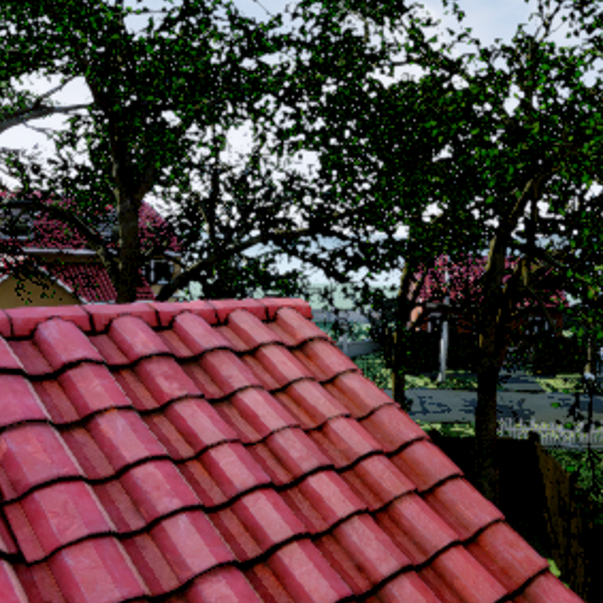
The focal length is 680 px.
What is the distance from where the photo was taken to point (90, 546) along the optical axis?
3828mm

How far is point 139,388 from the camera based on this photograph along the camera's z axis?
521cm

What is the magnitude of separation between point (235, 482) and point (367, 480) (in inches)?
42.8

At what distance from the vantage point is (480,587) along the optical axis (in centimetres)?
452

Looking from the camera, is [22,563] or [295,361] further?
[295,361]

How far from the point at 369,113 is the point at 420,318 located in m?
12.6

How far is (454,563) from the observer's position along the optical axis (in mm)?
4649

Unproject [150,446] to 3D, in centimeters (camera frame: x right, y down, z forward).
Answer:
(-92, 91, 457)

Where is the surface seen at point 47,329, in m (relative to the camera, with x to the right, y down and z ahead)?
(-1.79, 0.19, 5.33)

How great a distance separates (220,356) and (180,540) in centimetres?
191

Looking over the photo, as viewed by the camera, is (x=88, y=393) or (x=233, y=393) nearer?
(x=88, y=393)

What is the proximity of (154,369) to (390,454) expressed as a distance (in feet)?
6.45

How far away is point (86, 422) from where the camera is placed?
4.71m

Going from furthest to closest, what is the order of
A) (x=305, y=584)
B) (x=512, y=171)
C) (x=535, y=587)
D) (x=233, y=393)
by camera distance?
(x=512, y=171) > (x=233, y=393) > (x=535, y=587) > (x=305, y=584)

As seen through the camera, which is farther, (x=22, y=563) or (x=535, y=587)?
(x=535, y=587)

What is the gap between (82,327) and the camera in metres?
5.55

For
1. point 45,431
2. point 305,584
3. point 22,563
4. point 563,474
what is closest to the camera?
point 22,563

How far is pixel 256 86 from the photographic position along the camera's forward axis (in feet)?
47.4

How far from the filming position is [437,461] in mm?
5500

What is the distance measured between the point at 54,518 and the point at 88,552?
0.90ft

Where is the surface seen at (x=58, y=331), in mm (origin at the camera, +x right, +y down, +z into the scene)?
(-1716, 203, 5320)

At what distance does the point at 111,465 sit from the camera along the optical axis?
14.6 feet

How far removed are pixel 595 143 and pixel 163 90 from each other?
788 centimetres
